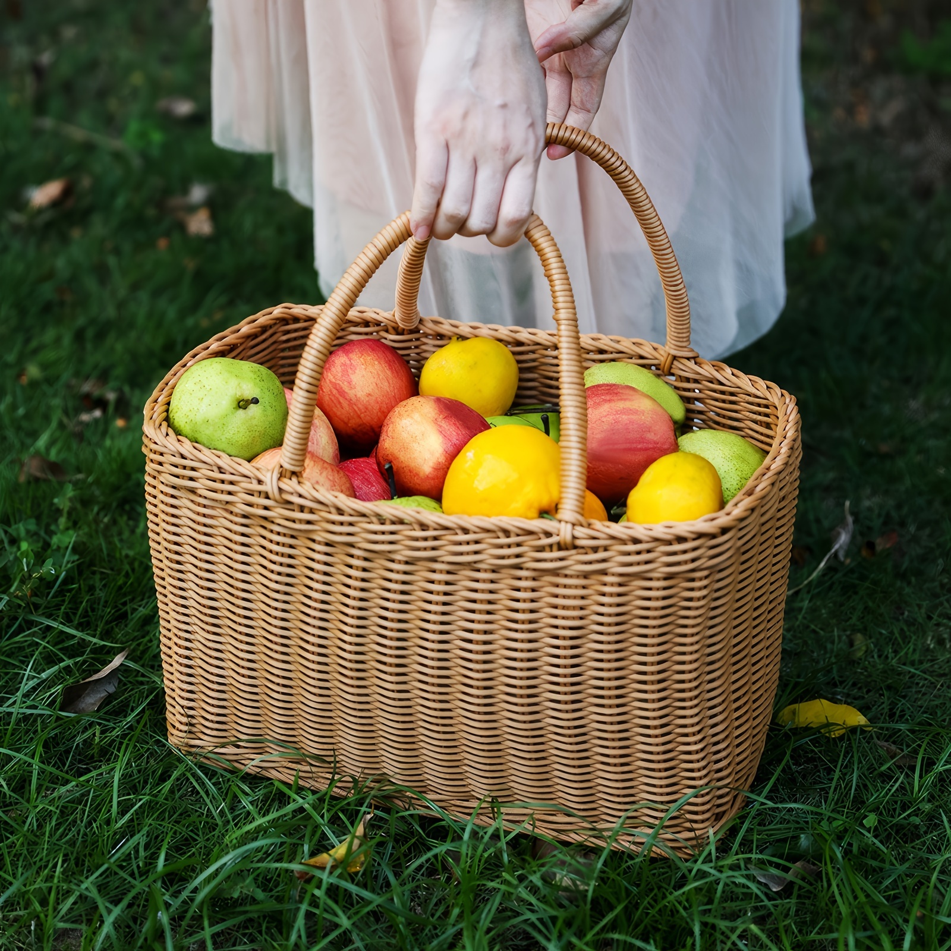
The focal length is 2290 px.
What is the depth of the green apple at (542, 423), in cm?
155.8
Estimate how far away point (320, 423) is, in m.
1.522
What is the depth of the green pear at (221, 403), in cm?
148.0
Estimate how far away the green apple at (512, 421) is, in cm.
153.0
